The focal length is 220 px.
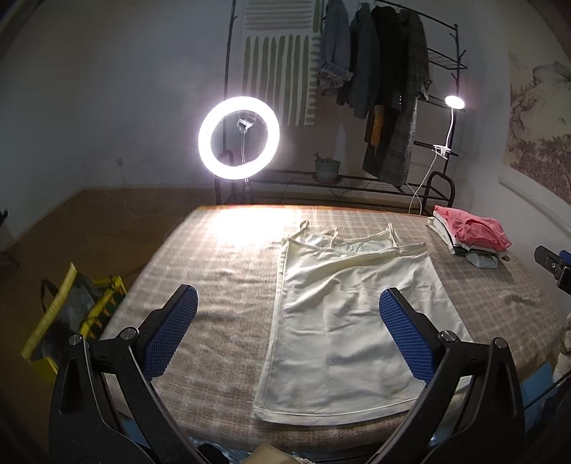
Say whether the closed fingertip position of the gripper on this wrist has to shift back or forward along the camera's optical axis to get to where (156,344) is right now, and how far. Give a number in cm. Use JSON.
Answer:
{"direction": "back", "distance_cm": 6.5}

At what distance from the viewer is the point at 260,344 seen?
0.958 ft

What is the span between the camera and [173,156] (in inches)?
62.31

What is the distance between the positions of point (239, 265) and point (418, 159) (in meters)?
1.697

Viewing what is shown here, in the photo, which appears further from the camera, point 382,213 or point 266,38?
point 266,38

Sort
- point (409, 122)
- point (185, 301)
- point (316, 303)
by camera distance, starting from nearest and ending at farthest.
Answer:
point (185, 301) < point (316, 303) < point (409, 122)

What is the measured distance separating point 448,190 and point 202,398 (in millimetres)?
1701

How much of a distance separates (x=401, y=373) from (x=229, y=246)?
44.3 centimetres

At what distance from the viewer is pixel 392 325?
94mm

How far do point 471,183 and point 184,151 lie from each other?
2.278 m

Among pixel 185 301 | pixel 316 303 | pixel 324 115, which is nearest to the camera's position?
pixel 185 301

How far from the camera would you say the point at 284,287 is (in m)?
0.393

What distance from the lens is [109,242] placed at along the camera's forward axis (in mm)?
977

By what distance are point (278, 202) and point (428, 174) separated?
4.182ft

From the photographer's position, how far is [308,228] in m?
0.567

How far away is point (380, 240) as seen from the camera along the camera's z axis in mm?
530

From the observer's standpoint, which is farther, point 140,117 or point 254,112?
point 140,117

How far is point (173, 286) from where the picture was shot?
390 millimetres

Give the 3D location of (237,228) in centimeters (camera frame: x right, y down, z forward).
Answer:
(-13.3, 0.8, 58.7)

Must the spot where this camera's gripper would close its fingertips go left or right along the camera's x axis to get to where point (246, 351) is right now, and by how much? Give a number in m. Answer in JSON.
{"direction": "left", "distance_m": 0.058}

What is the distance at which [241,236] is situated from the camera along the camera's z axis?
0.555 m

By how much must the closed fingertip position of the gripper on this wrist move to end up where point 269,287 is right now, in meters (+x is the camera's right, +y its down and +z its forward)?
(-0.031, 0.082, 0.269)

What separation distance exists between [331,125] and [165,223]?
1.297 metres

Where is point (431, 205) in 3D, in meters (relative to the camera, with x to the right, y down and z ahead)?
(1.146, -0.155, 1.460)

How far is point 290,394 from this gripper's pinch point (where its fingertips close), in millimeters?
205

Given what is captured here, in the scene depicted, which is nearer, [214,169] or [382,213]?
[214,169]

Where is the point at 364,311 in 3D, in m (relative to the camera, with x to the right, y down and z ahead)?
(0.133, 0.146, 0.335)
